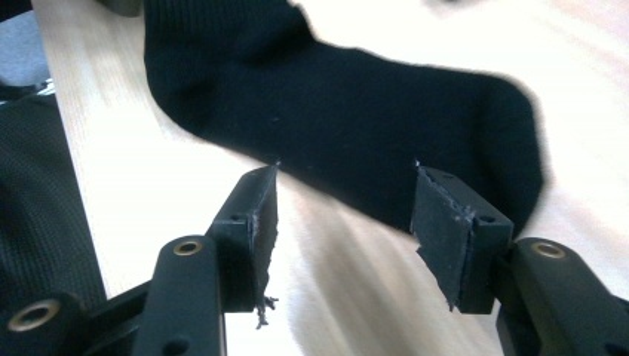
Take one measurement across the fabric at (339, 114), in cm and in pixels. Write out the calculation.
Actual size: about 18.9 cm
Opposite edges: (145, 46), (540, 185)
Size in the image = sqrt((540 - 145)^2 + (185 - 46)^2) = 419 px
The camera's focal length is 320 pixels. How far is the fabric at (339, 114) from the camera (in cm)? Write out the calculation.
Depth = focal length * actual size / size in the image = 320 * 18.9 / 419 = 14.4 cm
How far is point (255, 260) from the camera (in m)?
0.07
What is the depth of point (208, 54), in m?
0.17
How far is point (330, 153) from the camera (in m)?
0.14
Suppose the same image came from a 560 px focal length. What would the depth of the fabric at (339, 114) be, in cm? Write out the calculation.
Depth = focal length * actual size / size in the image = 560 * 18.9 / 419 = 25.3 cm
